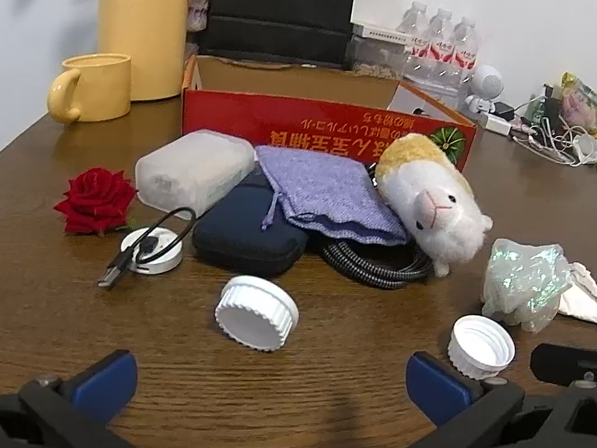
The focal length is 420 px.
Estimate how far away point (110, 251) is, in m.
0.264
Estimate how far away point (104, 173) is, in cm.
27.4
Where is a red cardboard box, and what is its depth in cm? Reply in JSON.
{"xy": [295, 106], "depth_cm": 38.1}
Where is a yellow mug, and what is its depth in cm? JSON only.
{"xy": [91, 89], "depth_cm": 44.6}
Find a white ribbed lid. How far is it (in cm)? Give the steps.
Location: (255, 311)
Edges: (222, 291), (288, 334)
Size in the image = √((288 − 222)² + (334 − 291)²) = 79 px
Real size ≈ 3.7 cm
Depth = focal length × real size / size in the image = 420 × 3.7 / 79 = 19.7 cm
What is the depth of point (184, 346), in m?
0.208
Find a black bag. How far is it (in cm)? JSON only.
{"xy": [230, 237], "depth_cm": 24.9}
